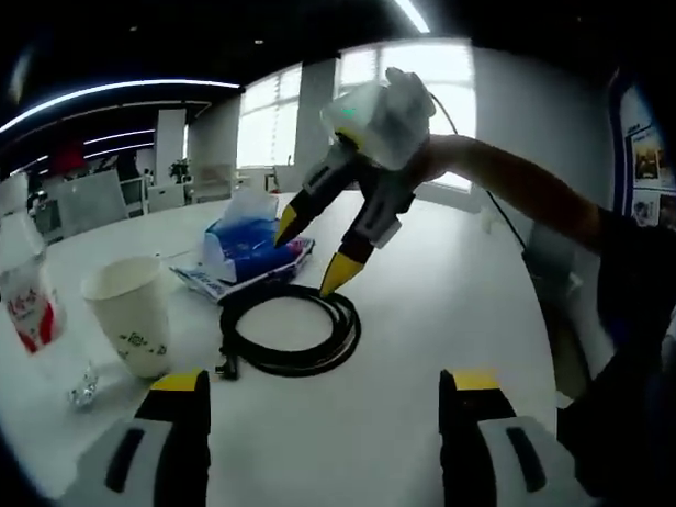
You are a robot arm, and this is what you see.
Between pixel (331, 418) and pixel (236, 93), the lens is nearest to pixel (331, 418).
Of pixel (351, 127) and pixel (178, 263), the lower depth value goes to pixel (351, 127).
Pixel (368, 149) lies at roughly 6in from the camera.
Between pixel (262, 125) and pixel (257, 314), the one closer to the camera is pixel (257, 314).
